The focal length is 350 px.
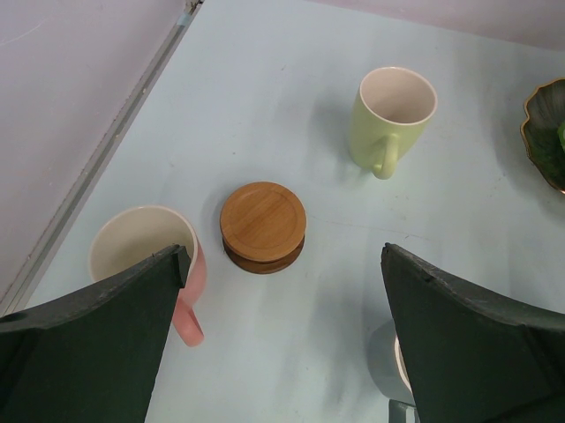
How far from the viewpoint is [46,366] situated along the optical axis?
0.218ft

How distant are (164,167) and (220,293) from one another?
0.171 metres

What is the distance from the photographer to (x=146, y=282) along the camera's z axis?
0.113 m

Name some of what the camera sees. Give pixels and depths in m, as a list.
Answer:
- yellow-green mug [395,115]: 0.404 m
- pink mug [141,247]: 0.311 m
- grey mug [388,361]: 0.250 m

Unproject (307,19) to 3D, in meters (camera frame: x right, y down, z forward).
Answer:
(0.036, -0.315, 0.554)

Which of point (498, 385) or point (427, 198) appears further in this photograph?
point (427, 198)

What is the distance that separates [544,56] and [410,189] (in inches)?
14.09

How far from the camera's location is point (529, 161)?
17.61 inches

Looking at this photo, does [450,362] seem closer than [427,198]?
Yes

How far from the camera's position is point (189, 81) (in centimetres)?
48.2

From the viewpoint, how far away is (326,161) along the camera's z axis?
0.433m

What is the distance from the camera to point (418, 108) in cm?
37.2

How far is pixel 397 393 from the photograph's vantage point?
10.38 inches

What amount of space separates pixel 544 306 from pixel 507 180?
0.517 feet

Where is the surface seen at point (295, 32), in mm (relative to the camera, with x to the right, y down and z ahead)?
(15, -287, 540)

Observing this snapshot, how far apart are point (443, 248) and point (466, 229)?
0.040m

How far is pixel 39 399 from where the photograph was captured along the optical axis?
2.61 inches

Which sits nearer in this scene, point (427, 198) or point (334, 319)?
point (334, 319)
